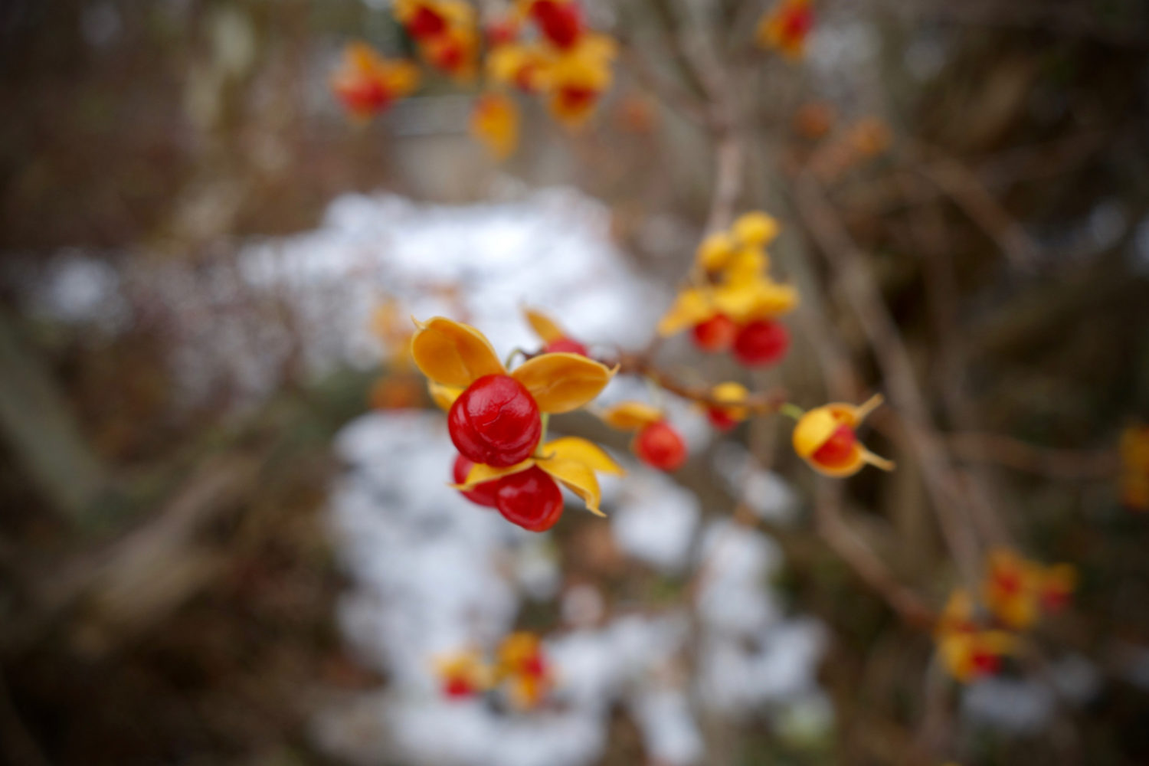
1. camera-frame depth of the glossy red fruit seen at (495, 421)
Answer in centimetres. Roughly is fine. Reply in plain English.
The distance from the camera to the glossy red fruit seen at (495, 421) is 5 centimetres.
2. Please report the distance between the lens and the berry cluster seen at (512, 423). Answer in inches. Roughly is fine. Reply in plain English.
Along the camera's viewing axis, the berry cluster seen at (512, 423) is 2 inches out.
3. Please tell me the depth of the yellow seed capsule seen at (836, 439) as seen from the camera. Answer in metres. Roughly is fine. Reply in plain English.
From the viewpoint of this photo, the yellow seed capsule seen at (836, 439) is 0.06 metres away.
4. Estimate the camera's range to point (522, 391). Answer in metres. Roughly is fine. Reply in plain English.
Relative to the camera, point (522, 391) sits at a depth of 0.05 metres.
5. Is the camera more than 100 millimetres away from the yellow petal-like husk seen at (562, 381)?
no
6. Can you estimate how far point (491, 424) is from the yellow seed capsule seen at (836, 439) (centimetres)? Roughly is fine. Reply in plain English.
The distance from the yellow seed capsule seen at (836, 439) to point (491, 424) is 3 centimetres.
